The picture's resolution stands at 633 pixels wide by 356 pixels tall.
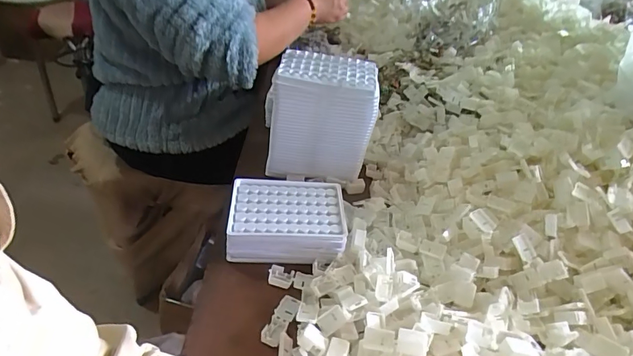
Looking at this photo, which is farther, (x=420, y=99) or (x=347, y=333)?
(x=420, y=99)

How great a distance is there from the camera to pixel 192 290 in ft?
2.972

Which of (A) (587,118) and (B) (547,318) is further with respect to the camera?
(A) (587,118)

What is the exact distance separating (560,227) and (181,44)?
0.619m

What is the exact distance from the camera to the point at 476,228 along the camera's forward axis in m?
0.483

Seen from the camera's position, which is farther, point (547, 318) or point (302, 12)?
point (302, 12)

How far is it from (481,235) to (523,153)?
14.3cm

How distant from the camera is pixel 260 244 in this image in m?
0.466

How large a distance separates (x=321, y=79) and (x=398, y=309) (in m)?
0.282

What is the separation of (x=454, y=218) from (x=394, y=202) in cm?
8.6

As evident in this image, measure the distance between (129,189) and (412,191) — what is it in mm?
731

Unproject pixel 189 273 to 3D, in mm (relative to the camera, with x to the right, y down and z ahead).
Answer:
(-294, 223, 997)

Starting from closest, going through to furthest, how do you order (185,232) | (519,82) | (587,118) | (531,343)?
(531,343) → (587,118) → (519,82) → (185,232)

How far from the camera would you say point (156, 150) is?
882 mm

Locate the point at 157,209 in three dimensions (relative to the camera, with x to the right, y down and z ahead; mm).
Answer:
(-420, 84, 1136)

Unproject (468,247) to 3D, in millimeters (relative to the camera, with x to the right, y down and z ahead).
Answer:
(173, 79, 489)

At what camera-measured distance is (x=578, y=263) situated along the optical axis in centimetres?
46.5

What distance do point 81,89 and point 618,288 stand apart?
1973 mm

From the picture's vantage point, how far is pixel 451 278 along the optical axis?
45.3cm

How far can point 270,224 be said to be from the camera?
47.8 centimetres

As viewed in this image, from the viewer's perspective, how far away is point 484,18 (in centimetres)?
84.0

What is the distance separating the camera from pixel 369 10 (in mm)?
1038

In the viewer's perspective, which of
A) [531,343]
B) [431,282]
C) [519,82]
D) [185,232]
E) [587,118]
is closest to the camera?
[531,343]
